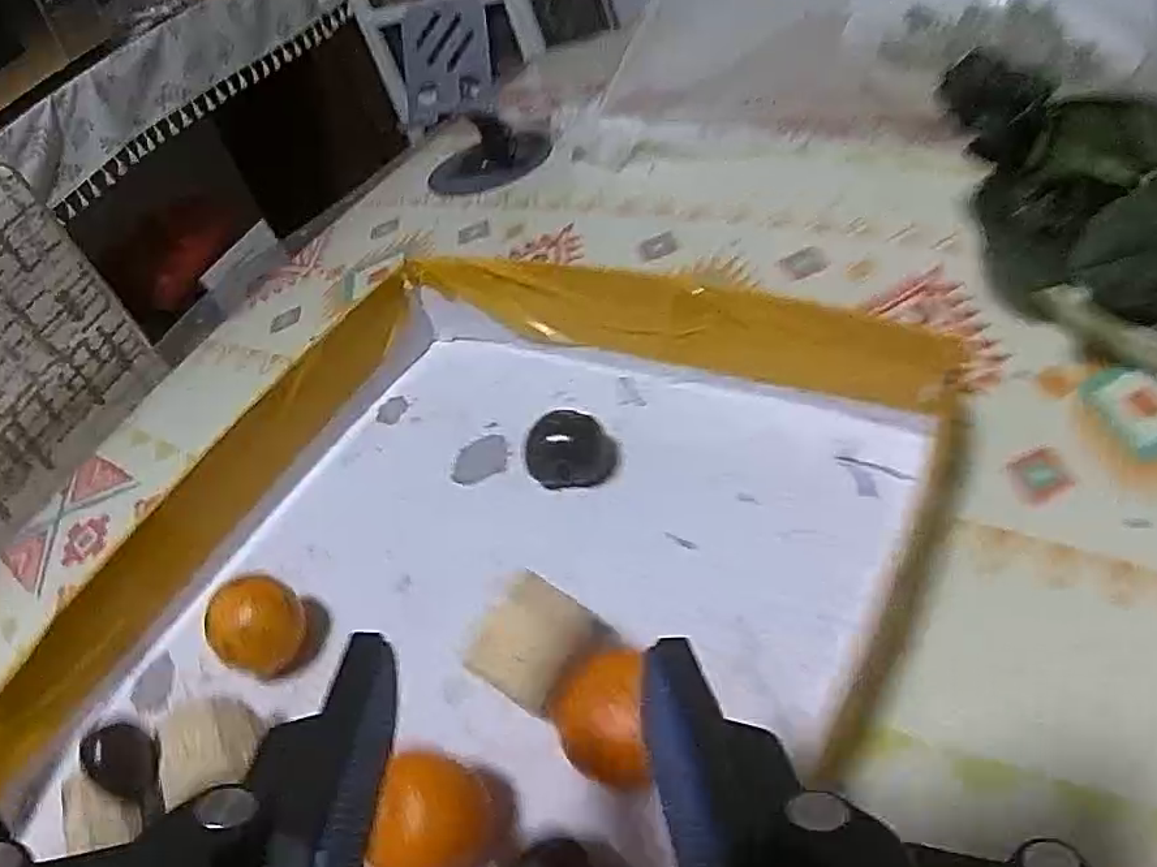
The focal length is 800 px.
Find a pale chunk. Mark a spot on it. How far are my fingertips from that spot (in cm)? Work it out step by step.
Where the fingertips would meet: pixel (519, 670), depth ~ 12.9 cm
Pale chunk: pixel (533, 633), depth ~ 19.8 cm
Forward = object depth - fingertip depth = 19.8 - 12.9 = 6.9 cm
Right of the fingertips ~ 0.4 cm
Down from the fingertips ~ 1.0 cm
Distance = sqrt(forward**2 + right**2 + down**2) = sqrt(6.9**2 + 0.4**2 + 1.0**2) = 7.0 cm
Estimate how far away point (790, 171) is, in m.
0.375
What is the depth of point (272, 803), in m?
0.081
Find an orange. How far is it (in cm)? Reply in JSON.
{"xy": [605, 717], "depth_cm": 17.7}
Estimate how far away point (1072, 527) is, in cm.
19.4
